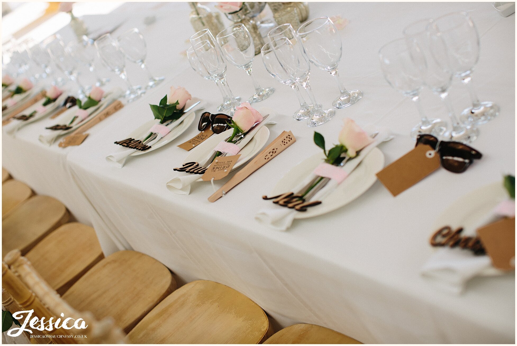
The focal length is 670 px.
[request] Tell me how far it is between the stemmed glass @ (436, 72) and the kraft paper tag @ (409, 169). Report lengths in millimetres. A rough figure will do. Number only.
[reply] 132
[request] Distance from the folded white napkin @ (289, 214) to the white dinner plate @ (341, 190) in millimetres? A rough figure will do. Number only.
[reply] 79
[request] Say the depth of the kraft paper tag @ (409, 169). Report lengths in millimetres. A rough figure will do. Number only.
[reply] 897
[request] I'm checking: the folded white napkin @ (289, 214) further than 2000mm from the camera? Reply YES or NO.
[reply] NO
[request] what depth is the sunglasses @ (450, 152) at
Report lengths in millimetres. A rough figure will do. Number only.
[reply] 880
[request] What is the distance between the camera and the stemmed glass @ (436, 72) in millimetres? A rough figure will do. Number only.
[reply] 879
